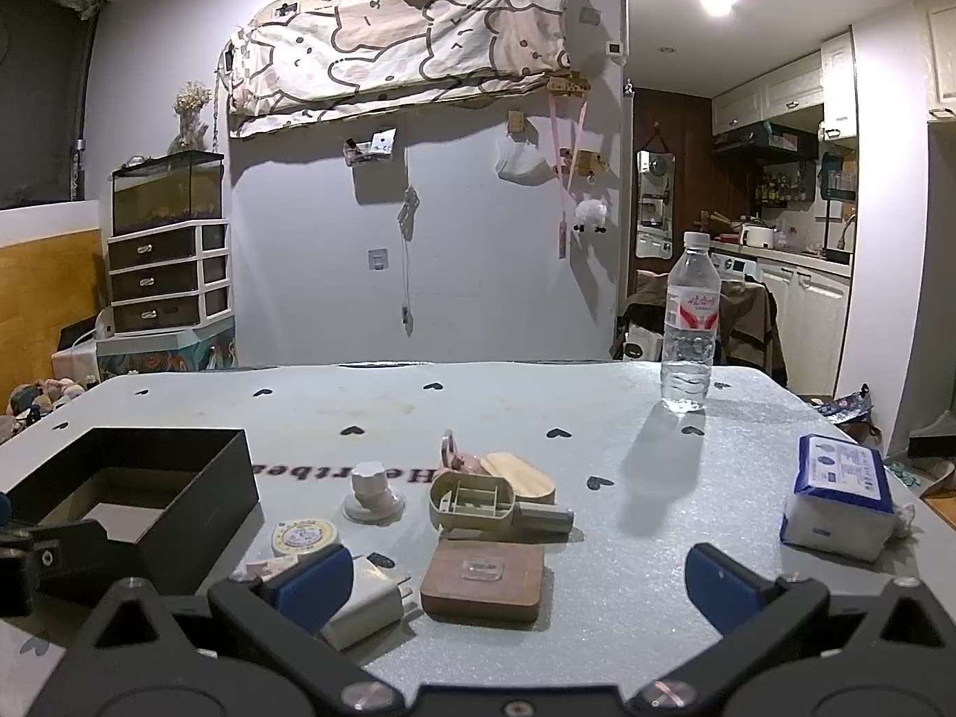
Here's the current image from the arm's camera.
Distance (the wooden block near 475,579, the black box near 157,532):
21 centimetres
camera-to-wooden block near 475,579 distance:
31 centimetres
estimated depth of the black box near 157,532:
25 centimetres
